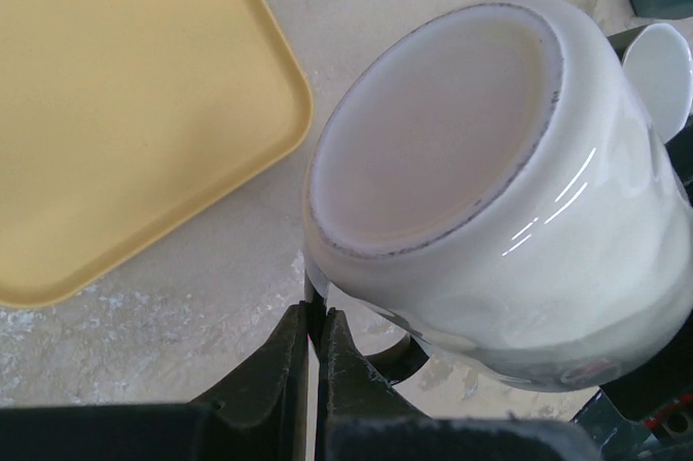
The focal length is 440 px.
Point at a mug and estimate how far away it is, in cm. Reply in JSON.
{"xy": [502, 221], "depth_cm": 8.8}
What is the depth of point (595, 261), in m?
0.094
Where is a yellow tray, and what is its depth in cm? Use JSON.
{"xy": [99, 106], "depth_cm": 24.5}
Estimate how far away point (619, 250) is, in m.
0.096
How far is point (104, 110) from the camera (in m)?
0.246
